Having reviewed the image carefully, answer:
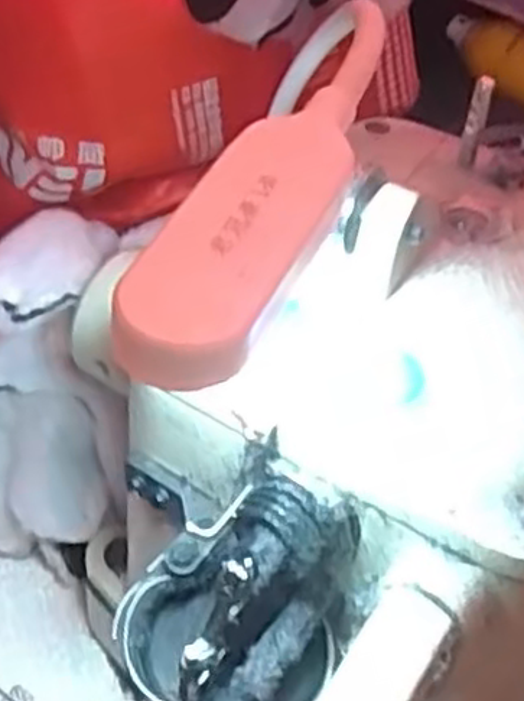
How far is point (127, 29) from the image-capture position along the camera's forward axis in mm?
421

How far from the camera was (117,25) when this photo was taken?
0.419 meters

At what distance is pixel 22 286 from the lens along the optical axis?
14.56 inches

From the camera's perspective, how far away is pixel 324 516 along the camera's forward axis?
261mm

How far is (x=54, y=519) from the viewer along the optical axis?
0.431 metres

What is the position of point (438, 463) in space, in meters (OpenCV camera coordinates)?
(0.045, 0.029, 0.250)

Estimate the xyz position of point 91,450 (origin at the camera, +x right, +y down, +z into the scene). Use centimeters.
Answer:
(-8.3, 4.8, 45.3)

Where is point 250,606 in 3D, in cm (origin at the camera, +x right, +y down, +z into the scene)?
(-0.4, 7.4, 27.3)

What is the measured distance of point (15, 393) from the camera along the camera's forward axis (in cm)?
44.0

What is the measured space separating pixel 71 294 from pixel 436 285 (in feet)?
0.533

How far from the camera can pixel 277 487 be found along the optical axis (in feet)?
0.866

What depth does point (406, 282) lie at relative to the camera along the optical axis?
0.887ft

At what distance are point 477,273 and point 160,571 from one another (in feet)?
0.420

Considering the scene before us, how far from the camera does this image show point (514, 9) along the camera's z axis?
1.883 ft

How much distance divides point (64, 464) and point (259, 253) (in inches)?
11.46

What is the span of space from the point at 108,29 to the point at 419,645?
1.001 feet
